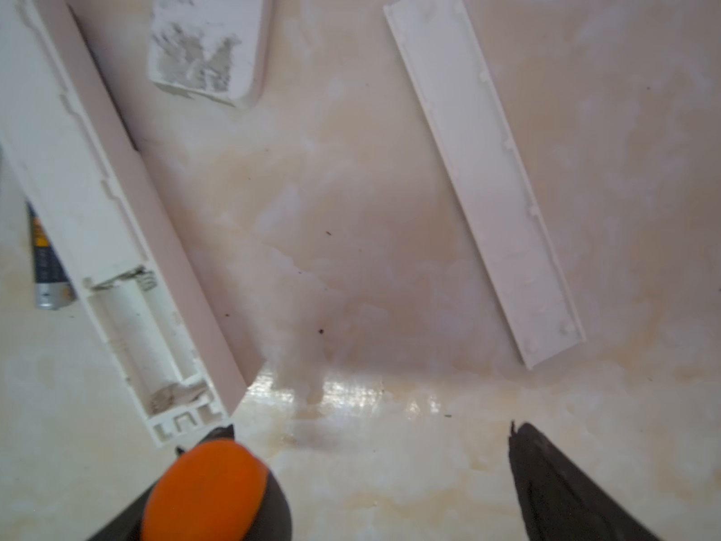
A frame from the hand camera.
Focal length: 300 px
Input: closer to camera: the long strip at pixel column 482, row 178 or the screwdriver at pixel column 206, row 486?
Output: Should be the screwdriver.
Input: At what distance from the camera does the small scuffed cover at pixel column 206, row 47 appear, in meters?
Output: Approximately 0.109 meters.
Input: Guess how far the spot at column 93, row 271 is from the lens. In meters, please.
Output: Somewhere near 0.104 meters.
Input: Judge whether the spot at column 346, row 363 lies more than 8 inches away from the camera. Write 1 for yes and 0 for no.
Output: 0
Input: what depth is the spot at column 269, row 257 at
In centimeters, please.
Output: About 12.8 centimeters.
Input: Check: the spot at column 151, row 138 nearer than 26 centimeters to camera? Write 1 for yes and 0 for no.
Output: 1
